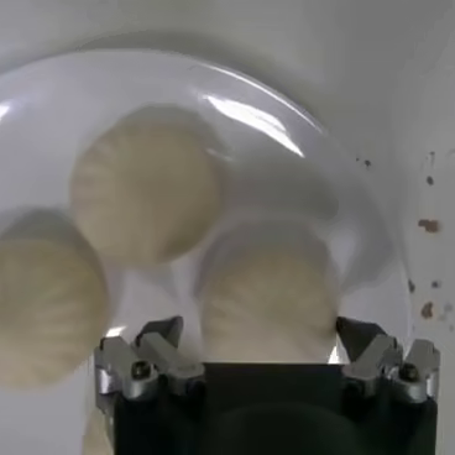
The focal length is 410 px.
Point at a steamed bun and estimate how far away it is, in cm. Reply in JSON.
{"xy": [27, 297], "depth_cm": 20.9}
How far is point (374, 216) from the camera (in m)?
0.24
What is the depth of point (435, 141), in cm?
25.6
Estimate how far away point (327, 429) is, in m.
0.12
